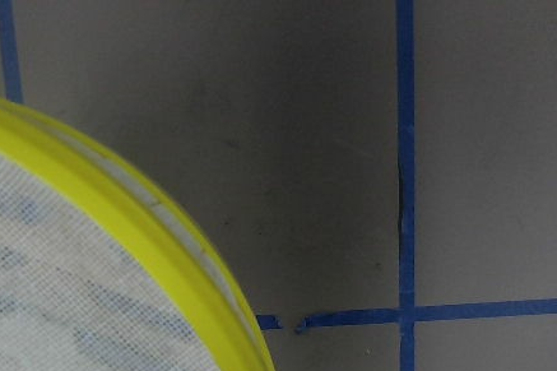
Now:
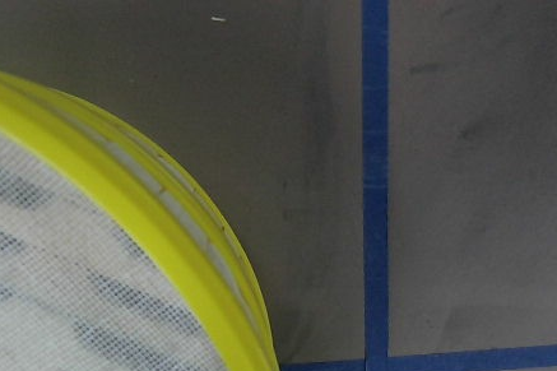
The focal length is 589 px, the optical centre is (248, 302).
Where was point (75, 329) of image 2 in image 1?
moved
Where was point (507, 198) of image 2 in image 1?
hidden
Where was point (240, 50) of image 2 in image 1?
out of view
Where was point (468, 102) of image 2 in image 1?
hidden
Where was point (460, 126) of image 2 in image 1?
hidden
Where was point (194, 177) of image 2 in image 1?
out of view
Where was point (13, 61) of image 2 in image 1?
out of view
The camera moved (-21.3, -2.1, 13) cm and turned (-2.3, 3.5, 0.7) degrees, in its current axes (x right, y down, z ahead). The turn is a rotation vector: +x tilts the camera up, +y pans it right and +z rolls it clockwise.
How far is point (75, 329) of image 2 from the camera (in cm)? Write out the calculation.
Same point in image 1: it moved, so can't triangulate
Depth by eye ~ 15.3 cm
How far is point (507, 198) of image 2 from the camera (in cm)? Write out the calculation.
Same point in image 1: hidden, so can't triangulate
Depth by eye ~ 23.7 cm
